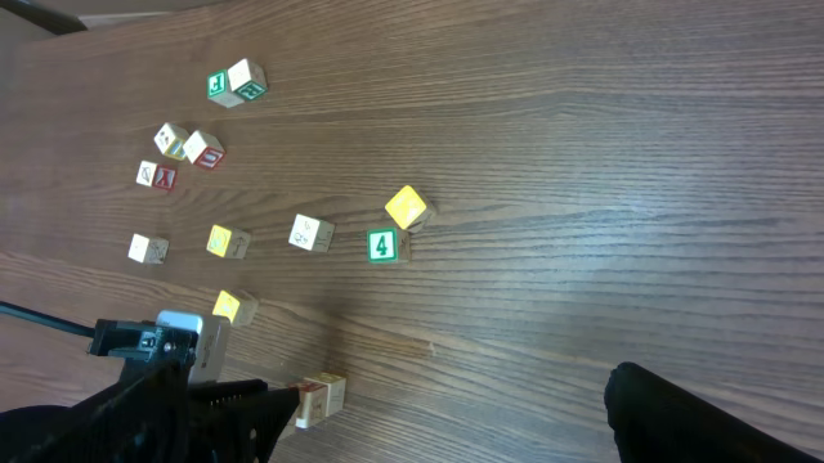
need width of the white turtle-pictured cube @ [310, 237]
roughly 0.039 m
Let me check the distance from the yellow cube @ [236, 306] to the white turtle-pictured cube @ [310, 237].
roughly 0.115 m
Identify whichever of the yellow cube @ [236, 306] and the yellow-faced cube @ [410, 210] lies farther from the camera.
the yellow cube
